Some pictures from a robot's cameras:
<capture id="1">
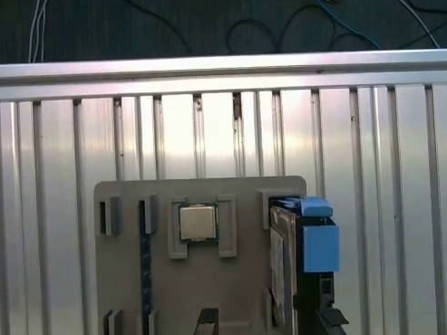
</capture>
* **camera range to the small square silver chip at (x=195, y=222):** 33.8 centimetres.
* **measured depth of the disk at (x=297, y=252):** 20.1 centimetres.
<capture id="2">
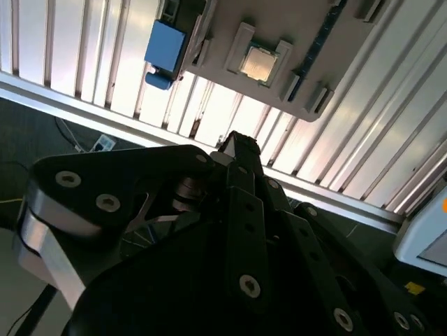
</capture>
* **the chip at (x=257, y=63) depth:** 31.4 centimetres.
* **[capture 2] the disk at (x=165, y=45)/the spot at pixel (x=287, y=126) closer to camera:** The disk at (x=165, y=45).
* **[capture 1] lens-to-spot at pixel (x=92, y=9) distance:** 124.3 centimetres.
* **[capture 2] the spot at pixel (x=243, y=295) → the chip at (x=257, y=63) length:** 29.2 centimetres.
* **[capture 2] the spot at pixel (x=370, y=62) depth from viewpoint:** 32.7 centimetres.
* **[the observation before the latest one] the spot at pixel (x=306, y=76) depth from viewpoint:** 36.7 centimetres.
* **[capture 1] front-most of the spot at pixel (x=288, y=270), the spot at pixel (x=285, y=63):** The spot at pixel (x=288, y=270).
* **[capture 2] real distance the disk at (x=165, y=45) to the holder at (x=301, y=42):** 19.4 centimetres.
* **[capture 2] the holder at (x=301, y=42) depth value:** 31.2 centimetres.
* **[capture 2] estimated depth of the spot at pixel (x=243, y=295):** 6.4 centimetres.
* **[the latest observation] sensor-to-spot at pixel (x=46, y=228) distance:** 7.2 centimetres.
